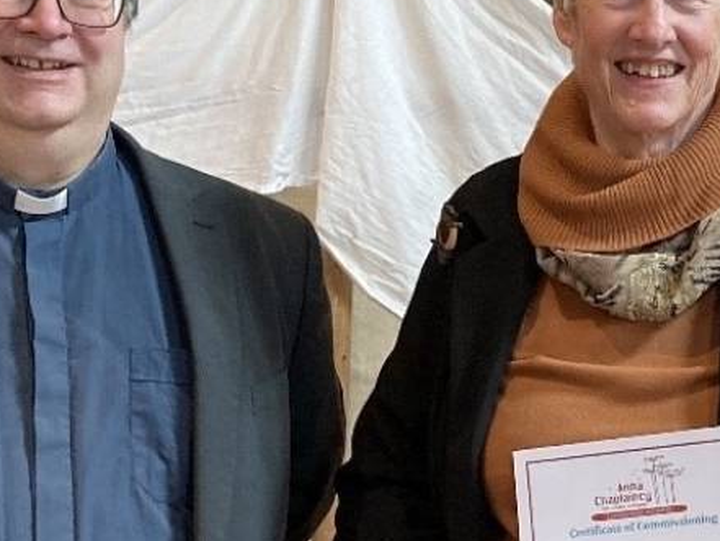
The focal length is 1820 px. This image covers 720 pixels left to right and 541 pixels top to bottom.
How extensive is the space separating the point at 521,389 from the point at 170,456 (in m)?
0.33

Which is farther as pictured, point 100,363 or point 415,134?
point 415,134

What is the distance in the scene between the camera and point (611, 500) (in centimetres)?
162

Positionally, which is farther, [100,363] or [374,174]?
[374,174]

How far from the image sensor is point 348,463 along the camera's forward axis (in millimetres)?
1923

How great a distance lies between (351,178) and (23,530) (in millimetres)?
1580

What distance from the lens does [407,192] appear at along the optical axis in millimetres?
3179

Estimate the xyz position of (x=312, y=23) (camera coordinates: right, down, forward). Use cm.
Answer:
(-8, -43, 323)

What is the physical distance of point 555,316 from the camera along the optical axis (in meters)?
1.74

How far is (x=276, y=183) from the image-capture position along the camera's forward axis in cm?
324

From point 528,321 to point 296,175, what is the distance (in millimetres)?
1534

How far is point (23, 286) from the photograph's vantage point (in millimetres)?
1735

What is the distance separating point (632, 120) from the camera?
1669 millimetres

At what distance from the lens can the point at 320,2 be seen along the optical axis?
128 inches

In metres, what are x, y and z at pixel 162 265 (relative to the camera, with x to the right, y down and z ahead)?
(-0.18, 0.00, 1.78)

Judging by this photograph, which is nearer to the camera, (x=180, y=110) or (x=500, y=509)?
(x=500, y=509)

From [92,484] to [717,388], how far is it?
568 mm

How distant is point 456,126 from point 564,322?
5.17 ft

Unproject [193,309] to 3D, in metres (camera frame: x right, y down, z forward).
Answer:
(-0.15, 0.04, 1.74)

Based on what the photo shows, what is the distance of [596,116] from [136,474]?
1.76 ft

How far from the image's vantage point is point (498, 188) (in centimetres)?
182
